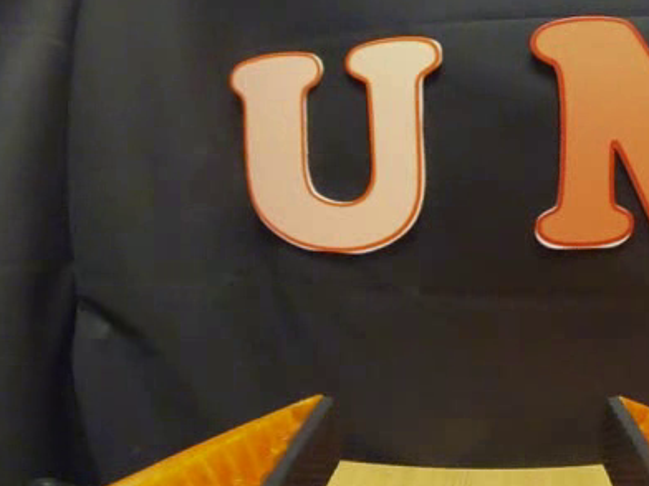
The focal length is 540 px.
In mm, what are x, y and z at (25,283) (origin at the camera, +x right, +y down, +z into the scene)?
(-493, 89, 763)

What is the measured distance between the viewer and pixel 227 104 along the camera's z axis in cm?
81.3

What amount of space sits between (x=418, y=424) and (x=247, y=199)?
47.5 cm

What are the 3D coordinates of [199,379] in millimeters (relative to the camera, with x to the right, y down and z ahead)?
(-226, 267, 878)

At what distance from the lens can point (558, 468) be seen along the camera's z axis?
2.332 feet

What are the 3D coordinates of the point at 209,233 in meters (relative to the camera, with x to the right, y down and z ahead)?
(-0.190, -0.013, 0.856)

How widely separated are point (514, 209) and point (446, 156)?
12.2 cm

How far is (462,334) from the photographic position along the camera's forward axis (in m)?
0.724

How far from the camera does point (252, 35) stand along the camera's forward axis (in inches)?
30.64

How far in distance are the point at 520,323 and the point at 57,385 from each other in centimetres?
74.9

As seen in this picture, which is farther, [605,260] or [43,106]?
[43,106]

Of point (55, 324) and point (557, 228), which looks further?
point (55, 324)

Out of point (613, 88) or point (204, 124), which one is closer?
point (613, 88)

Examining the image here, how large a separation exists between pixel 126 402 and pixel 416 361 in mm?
516

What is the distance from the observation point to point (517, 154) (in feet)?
2.128

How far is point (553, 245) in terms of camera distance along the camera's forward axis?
646 mm

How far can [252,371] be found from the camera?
87.2 cm

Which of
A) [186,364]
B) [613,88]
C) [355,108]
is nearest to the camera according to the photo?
[613,88]

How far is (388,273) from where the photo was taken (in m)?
0.745

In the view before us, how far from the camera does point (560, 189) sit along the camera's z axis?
24.67 inches

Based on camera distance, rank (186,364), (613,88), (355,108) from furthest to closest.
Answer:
(186,364), (355,108), (613,88)

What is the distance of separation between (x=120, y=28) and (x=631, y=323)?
3.315 feet

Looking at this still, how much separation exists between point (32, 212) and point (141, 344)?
0.314 meters
